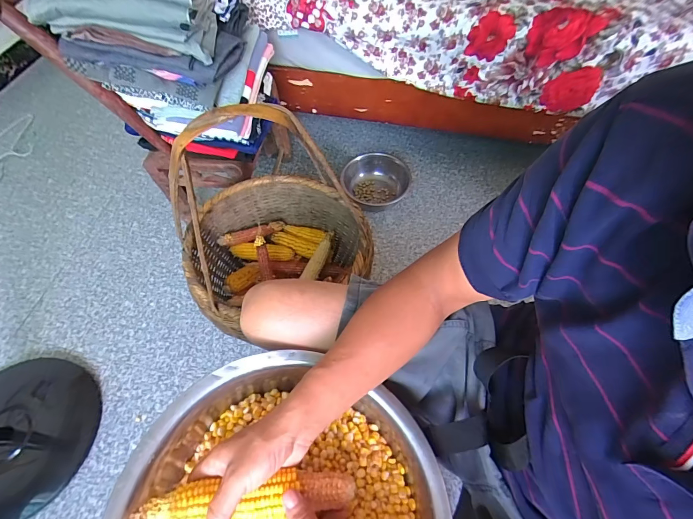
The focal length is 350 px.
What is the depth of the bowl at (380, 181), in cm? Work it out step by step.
Endpoints: (340, 180), (411, 180)
Real size ≈ 23.6 cm
Size in pixels = 411 − 340 = 71 px
Depth = focal length × real size ÷ size in pixels = 350 × 23.6 ÷ 71 = 116.3 cm
